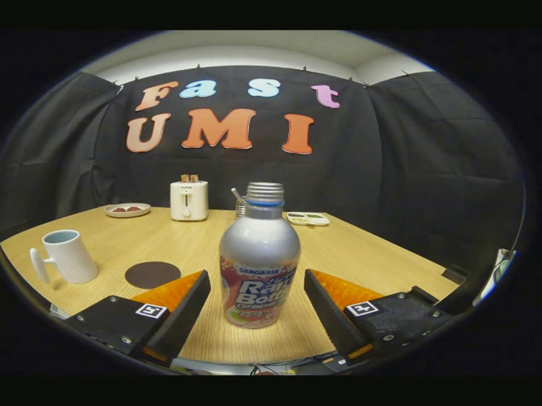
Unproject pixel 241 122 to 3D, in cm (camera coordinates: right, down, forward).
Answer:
(-15.4, -52.7, 93.1)

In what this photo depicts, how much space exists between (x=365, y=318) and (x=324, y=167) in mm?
1034

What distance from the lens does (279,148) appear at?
976 millimetres

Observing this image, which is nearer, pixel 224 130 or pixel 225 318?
pixel 225 318

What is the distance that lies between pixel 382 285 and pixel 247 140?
962mm

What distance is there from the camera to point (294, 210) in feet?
3.416

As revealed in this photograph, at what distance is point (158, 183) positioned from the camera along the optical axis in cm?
92.6

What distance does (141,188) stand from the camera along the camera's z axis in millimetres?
914

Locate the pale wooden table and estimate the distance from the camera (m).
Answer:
(371, 248), 0.489 m

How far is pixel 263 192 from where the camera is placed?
15.0 cm

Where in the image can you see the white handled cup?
[66, 256]

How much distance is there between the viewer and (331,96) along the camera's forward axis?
3.130 ft

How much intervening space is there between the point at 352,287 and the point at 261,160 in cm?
93.8

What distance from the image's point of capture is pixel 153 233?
18.61 inches

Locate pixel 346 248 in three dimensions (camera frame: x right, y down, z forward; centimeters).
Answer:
(22.9, 15.3, 49.6)

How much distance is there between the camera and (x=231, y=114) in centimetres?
91.6

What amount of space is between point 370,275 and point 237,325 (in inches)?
11.65

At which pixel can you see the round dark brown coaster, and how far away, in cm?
(152, 274), 24.8 cm

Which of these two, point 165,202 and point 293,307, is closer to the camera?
point 293,307

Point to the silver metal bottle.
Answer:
(260, 259)

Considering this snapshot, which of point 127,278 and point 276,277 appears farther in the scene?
point 127,278
